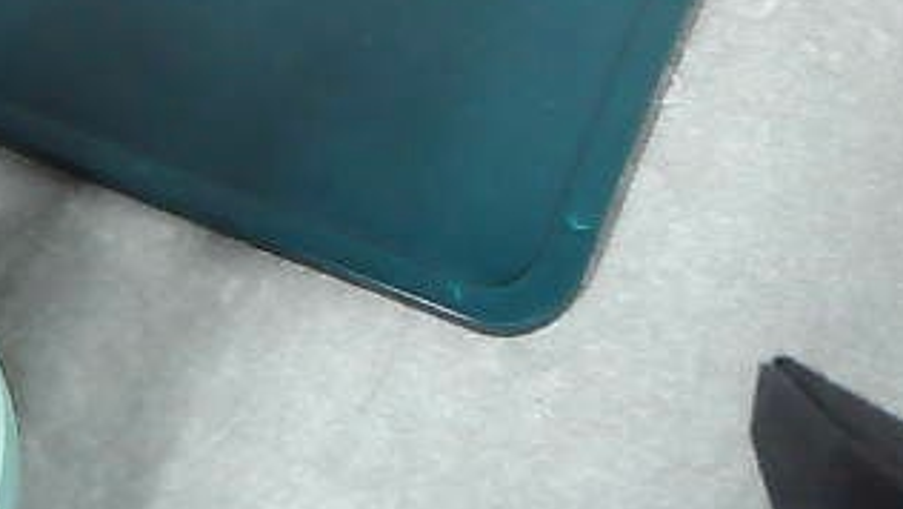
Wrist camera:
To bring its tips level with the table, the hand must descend 9.5 in.
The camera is 14.3 in above the table.
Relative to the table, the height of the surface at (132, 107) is 0.0 in.
